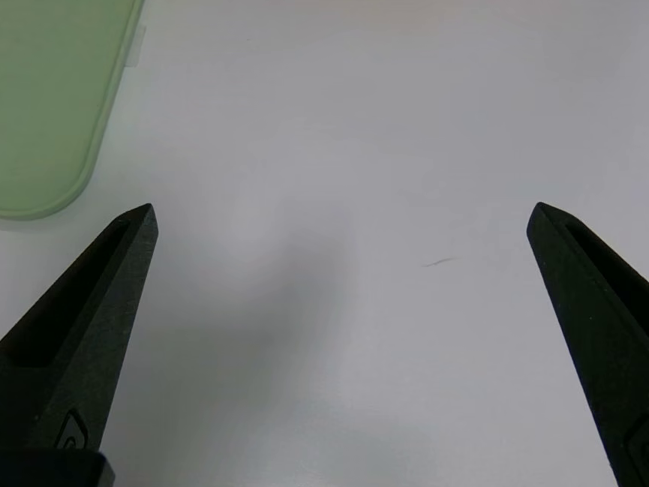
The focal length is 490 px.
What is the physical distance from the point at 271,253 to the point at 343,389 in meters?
0.080

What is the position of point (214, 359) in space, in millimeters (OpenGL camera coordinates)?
(-55, -58, -240)

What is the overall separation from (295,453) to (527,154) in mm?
232

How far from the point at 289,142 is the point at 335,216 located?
53 mm

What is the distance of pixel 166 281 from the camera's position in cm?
24.7

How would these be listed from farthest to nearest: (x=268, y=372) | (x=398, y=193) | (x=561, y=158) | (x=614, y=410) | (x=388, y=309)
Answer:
(x=561, y=158), (x=398, y=193), (x=388, y=309), (x=268, y=372), (x=614, y=410)

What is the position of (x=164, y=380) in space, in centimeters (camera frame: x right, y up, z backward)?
(-7.8, -6.6, -23.2)

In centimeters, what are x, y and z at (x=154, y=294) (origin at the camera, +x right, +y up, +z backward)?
(-8.7, -2.6, -24.4)

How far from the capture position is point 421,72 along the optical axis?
1.065 ft

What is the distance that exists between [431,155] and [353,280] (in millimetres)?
97

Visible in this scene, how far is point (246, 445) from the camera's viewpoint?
0.759 ft

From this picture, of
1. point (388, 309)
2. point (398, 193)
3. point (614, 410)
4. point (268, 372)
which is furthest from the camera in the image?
point (398, 193)

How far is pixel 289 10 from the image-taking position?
319 millimetres

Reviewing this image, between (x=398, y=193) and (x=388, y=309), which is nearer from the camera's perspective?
(x=388, y=309)

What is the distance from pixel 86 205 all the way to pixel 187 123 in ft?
0.241

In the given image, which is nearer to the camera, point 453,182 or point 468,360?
point 468,360

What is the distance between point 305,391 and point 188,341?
0.064m

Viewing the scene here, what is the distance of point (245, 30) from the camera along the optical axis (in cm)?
30.7

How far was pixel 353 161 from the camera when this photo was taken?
293 millimetres

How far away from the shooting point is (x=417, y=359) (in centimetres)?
26.2

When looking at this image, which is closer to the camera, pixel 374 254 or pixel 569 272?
pixel 569 272

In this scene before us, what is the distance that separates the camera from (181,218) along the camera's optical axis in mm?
259

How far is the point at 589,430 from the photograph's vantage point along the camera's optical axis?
0.886ft
